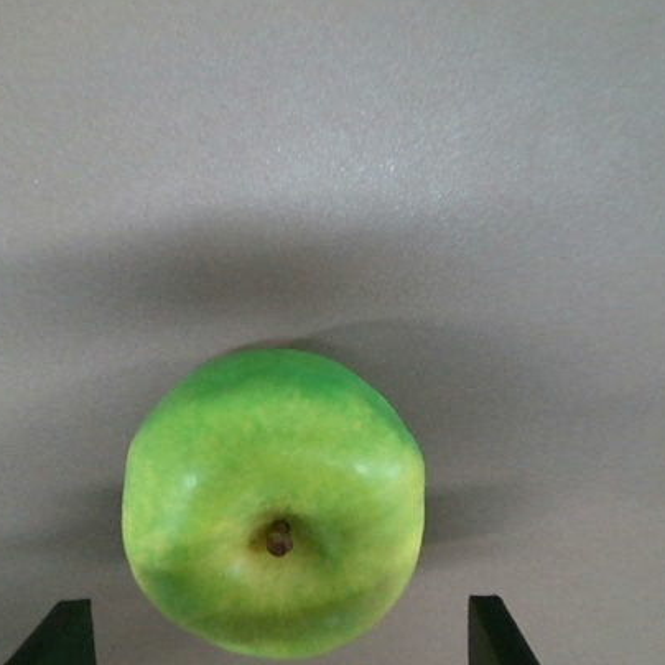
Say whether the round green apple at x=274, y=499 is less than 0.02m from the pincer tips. no
